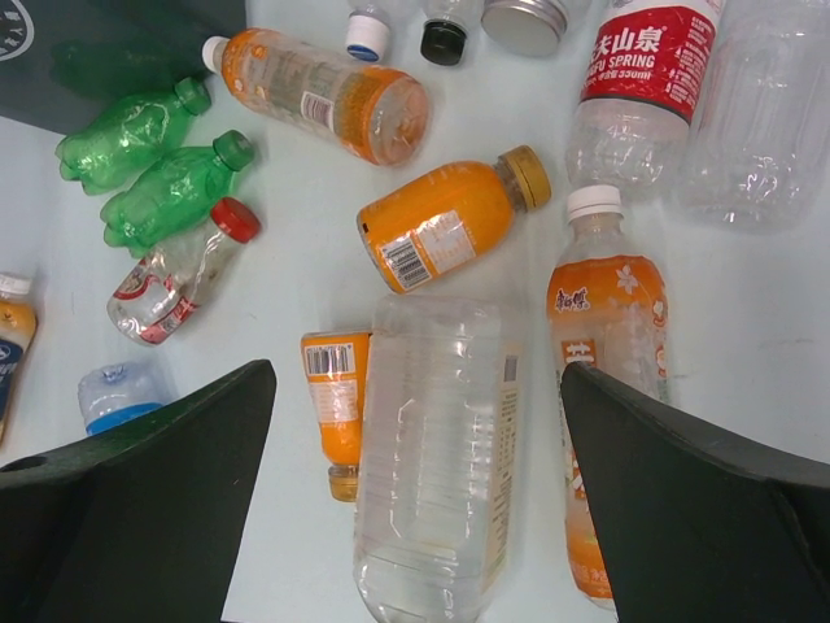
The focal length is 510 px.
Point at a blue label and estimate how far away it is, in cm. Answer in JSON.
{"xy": [9, 351], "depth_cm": 55.6}
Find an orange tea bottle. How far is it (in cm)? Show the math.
Location: (324, 91)
Endpoints: (298, 125), (330, 52)
Size in the image = √((330 - 298)² + (125 - 52)²) = 80 px
Actual size ≈ 5.7 cm
Depth = focal length · actual size / size in the image = 510 · 5.7 / 80 = 36.3 cm
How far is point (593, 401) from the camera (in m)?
0.125
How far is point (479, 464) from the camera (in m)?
0.273
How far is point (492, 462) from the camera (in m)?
0.274
